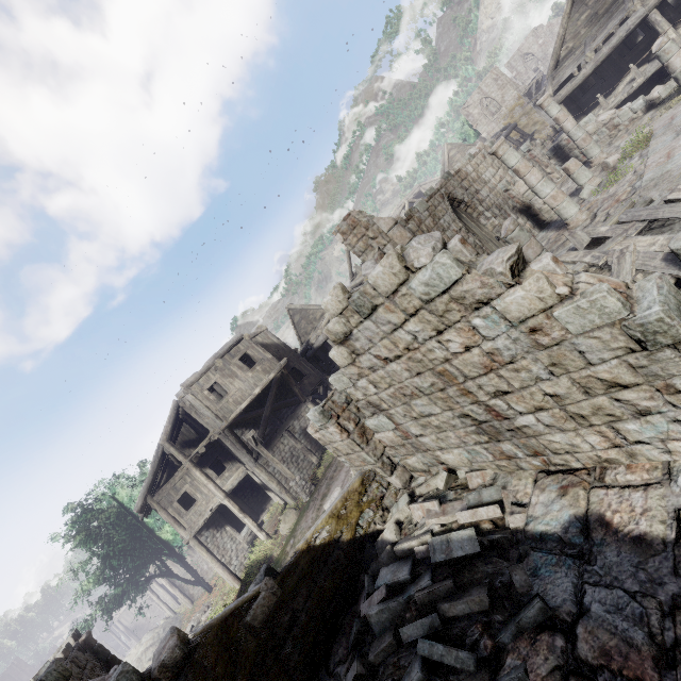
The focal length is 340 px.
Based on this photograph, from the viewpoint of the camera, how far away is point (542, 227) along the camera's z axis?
1559 cm

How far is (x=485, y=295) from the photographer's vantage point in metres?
3.89

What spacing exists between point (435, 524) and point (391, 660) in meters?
1.89

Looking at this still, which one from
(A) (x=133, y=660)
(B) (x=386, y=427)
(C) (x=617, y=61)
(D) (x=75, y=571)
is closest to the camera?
(B) (x=386, y=427)

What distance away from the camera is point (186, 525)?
771 inches

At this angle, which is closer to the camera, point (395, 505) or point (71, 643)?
point (395, 505)

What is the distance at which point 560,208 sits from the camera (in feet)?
38.1

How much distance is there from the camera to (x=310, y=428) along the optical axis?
8367 millimetres

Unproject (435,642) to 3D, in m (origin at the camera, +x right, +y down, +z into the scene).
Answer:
(1.19, 3.76, 4.24)

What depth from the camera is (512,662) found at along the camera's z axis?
3.74 meters

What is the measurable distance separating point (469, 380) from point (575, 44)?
24768 mm

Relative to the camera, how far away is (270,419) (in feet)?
68.6

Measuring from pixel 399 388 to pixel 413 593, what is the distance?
3001 mm

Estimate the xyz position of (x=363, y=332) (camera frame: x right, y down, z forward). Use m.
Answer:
(0.37, -0.13, 5.52)

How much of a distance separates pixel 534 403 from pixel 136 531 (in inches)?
1298

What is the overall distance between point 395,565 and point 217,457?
60.9ft

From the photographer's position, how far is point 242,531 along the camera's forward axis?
883 inches

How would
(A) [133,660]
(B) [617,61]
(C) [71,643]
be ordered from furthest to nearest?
(A) [133,660] → (B) [617,61] → (C) [71,643]

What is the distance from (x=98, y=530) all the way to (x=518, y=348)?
3259cm

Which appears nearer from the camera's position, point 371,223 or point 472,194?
point 371,223

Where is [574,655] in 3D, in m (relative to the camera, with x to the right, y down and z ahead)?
(2.30, 3.11, 3.36)

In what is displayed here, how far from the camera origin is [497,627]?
4086 mm
